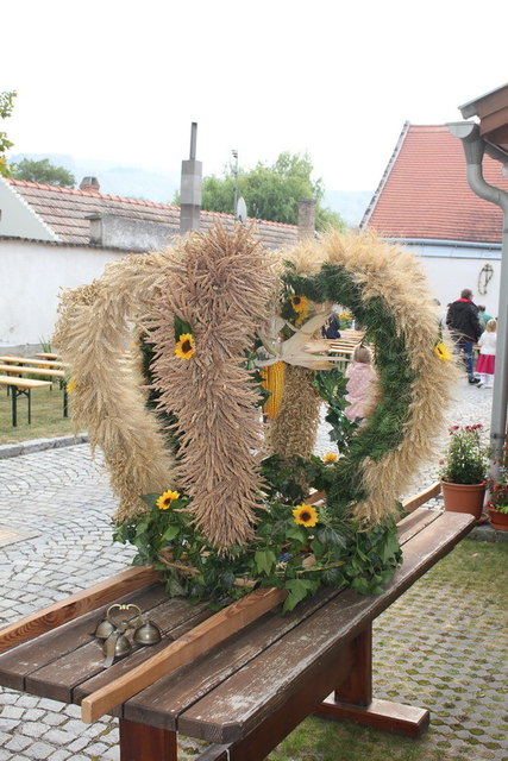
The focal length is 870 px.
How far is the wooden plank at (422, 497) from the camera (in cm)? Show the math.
Endpoints: (404, 509), (441, 486)
True size ≈ 21.9 cm
Size in pixels = √((441 - 404)² + (509 - 486)²) = 44 px
Distance from the camera = focal length × true size / size in pixels = 870 × 21.9 / 44 = 433.0 cm
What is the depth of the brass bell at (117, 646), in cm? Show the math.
Endpoints: (126, 628), (106, 666)
True size ≈ 12.4 cm
Size in pixels = √((126 - 106)² + (666 - 628)²) = 43 px
Distance from the camera = focal length × true size / size in pixels = 870 × 12.4 / 43 = 250.9 cm
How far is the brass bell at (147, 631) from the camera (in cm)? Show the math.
Endpoints: (133, 636), (161, 636)
True size ≈ 8.6 cm
Size in pixels = 161 - 133 = 28 px
Distance from the camera = focal length × true size / size in pixels = 870 × 8.6 / 28 = 267.2 cm
